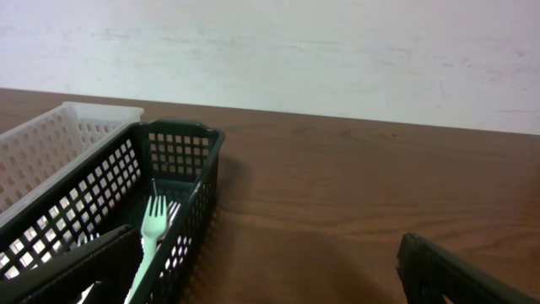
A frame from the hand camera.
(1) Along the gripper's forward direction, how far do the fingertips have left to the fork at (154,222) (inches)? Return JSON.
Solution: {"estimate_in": 6.8}
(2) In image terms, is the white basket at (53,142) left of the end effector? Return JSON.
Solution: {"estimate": true}
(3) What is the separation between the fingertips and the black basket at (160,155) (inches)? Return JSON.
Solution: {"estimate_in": 12.2}
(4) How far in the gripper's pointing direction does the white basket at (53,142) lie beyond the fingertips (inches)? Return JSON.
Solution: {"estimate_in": 10.0}
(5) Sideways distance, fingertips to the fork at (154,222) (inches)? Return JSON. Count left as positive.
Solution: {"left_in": 5.0}
